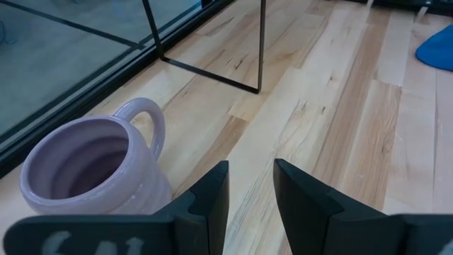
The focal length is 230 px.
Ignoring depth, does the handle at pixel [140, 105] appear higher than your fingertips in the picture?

yes

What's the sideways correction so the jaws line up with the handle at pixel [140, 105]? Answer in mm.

left by 96

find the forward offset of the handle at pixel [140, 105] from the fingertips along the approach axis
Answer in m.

0.12

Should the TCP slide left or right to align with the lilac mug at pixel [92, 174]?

left

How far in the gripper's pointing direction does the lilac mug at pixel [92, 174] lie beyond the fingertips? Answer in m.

0.09

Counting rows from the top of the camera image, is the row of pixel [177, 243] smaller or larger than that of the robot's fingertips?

larger

